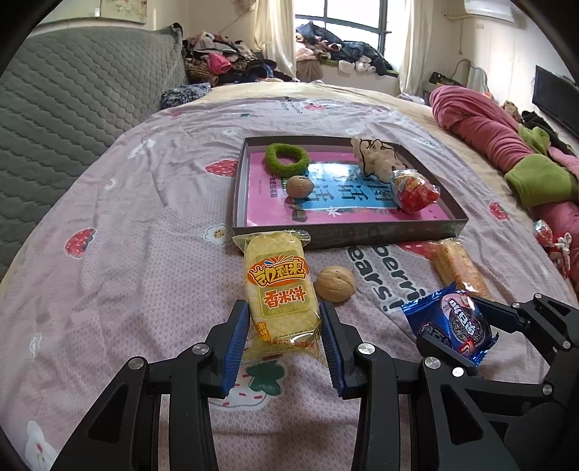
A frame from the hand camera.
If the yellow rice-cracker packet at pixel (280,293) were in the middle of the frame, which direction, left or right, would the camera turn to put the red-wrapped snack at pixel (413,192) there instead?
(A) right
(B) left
A
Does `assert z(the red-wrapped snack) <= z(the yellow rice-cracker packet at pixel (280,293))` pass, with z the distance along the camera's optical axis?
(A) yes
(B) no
B
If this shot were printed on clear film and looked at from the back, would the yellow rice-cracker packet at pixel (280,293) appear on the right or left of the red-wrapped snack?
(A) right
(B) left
A
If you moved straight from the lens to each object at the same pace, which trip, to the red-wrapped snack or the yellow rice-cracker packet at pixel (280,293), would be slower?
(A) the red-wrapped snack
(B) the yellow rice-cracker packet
A
